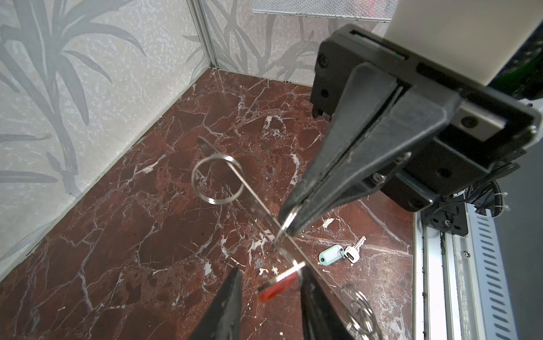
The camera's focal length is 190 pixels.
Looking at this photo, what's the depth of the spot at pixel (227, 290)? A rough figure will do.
3 inches
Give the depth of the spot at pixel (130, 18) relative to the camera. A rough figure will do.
19 inches
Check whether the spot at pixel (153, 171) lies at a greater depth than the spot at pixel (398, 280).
Yes
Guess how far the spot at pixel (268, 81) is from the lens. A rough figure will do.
26 inches
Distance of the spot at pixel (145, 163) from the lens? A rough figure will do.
20 inches
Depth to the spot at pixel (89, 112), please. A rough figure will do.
18 inches
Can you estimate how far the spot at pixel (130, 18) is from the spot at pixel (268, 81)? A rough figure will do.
16 inches
